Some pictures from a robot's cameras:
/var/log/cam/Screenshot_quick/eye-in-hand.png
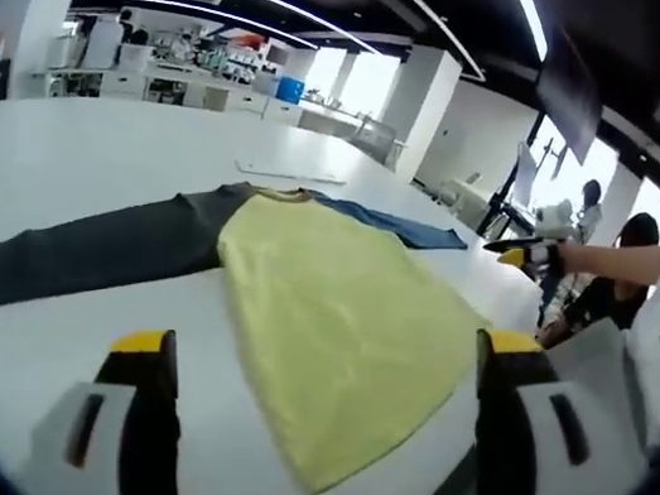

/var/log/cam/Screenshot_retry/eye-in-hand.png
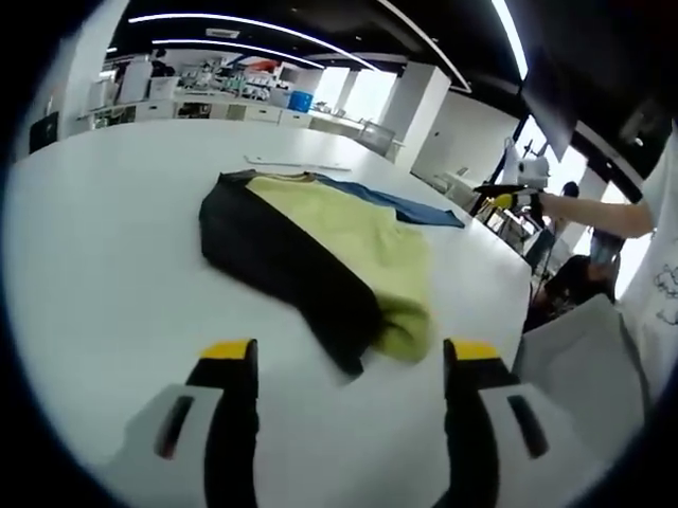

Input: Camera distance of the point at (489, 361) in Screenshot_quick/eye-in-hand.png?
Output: About 83 millimeters.
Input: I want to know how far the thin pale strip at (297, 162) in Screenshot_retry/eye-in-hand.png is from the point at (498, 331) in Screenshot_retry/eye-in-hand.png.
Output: About 551 millimeters.
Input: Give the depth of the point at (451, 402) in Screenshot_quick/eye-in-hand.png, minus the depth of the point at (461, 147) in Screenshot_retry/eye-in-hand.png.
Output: -3951 millimeters.
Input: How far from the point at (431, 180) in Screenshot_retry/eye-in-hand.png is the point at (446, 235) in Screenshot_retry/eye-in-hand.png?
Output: About 4911 millimeters.
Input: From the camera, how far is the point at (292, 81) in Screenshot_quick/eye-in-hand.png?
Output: About 2399 millimeters.
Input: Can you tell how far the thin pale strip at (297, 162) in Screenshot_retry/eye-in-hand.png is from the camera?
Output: About 519 millimeters.
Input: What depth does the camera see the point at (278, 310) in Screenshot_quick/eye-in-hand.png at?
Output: About 253 millimeters.
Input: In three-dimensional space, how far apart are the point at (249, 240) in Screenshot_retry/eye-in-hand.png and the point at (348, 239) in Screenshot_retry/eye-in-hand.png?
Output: About 129 millimeters.
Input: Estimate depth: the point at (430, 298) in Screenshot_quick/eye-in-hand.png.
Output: About 378 millimeters.
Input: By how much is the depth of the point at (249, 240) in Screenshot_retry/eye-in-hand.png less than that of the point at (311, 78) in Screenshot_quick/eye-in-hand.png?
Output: 6017 millimeters.
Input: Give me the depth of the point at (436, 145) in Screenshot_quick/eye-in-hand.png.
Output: About 4925 millimeters.
